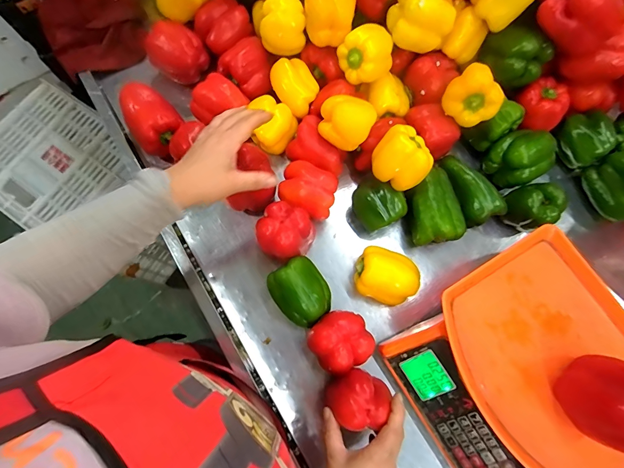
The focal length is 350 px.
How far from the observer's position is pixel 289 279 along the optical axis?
1.613 ft

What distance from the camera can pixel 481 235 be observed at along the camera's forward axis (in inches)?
23.20

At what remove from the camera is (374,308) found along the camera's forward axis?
55.5 cm

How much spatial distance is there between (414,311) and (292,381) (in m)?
0.220

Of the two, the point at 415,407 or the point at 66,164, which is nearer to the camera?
the point at 415,407

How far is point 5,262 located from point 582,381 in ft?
1.976

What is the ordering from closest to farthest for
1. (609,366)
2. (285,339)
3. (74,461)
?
(74,461)
(609,366)
(285,339)

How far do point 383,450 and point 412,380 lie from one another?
0.395 ft

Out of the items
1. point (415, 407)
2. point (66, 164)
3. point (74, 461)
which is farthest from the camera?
point (66, 164)

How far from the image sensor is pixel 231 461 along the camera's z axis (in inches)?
9.17

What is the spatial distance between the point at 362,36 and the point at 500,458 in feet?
1.966

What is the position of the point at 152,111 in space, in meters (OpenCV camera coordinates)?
(-0.249, -0.192, 0.548)

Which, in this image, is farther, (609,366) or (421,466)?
(421,466)

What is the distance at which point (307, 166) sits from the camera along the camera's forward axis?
53.5cm

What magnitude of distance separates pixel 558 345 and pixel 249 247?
44.5 cm

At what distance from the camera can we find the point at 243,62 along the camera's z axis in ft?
1.865

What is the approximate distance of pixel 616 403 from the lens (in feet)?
1.114

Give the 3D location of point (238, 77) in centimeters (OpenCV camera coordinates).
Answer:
(-12.1, -25.8, 57.7)

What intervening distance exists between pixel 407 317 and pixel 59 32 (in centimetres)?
78.5

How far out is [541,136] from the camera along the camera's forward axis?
0.548 m

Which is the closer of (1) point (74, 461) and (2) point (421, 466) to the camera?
(1) point (74, 461)

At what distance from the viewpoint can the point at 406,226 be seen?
58.7 centimetres

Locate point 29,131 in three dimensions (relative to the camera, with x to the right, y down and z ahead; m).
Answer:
(-0.721, -0.261, 0.894)
